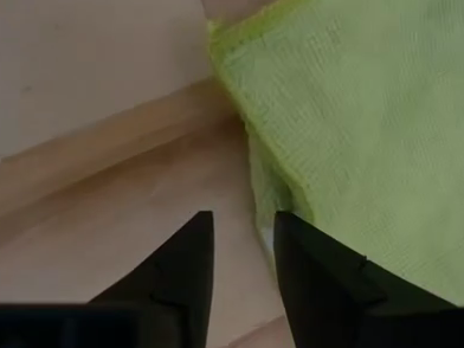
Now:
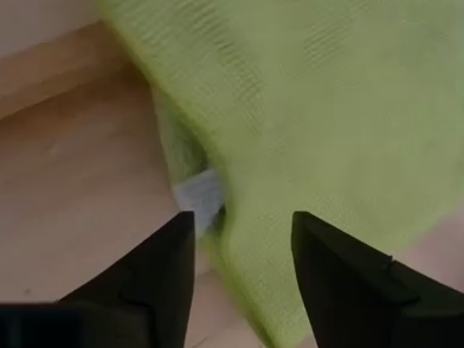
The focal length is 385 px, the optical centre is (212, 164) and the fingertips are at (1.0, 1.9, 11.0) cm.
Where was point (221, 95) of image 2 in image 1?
[313, 145]
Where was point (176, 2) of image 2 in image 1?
[279, 65]
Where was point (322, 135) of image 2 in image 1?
[406, 188]
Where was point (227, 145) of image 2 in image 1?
[314, 191]
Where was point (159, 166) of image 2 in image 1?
[249, 213]
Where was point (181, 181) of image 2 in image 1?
[268, 226]
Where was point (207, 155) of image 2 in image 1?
[294, 200]
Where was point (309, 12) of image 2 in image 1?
[396, 74]
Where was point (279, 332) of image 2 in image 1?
out of view
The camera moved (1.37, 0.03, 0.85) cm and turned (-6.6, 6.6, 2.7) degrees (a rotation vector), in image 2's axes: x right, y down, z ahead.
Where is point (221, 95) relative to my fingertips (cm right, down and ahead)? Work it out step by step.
Match in image 1: (313, 145)
Lens distortion: small
Corrected for the turn = (313, 145) rotated by (6.6, -6.6, -2.7) degrees = (266, 97)
Disparity in x = 266 − 221 = 45 px
Pixels from centre = 266 − 212 = 54 px
Depth = (focal length × move right − pixels from centre × move ahead) ÷ disparity = (385 × 1.37 − 54 × 0.85) ÷ 45 = (527.45 − 45.9) ÷ 45 = 481.55 ÷ 45 = 10.7 cm
Right of the camera = (x − centre x) × depth ÷ focal length = (221 − 212) × 10.7 ÷ 385 = 0.3 cm
Down from the camera = (y − centre y) × depth ÷ focal length = (95 − 164) × 10.7 ÷ 385 = -1.9 cm
From the fingertips = (right, down, depth) − fingertips = (0.3, -1.9, 10.7) − (1.0, 1.9, 11.0) = (-0.7, -3.8, -0.3) cm
Between the fingers? no
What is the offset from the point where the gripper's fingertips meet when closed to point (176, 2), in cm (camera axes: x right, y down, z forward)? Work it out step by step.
Match in image 1: (279, 65)
Lens distortion: small
Corrected for the turn = (279, 65) rotated by (6.6, -6.6, -2.7) degrees = (230, 16)
Disparity in x = 230 − 176 = 54 px
Pixels from centre = 230 − 212 = 18 px
Depth = (focal length × move right − pixels from centre × move ahead) ÷ disparity = (385 × 1.37 − 18 × 0.85) ÷ 54 = (527.45 − 15.3) ÷ 54 = 512.15 ÷ 54 = 9.5 cm
Right of the camera = (x − centre x) × depth ÷ focal length = (176 − 212) × 9.5 ÷ 385 = -0.9 cm
Down from the camera = (y − centre y) × depth ÷ focal length = (2 − 164) × 9.5 ÷ 385 = -4.0 cm
From the fingertips = (right, down, depth) − fingertips = (-0.9, -4.0, 9.5) − (1.0, 1.9, 11.0) = (-1.9, -5.9, -1.5) cm
Between the fingers? no
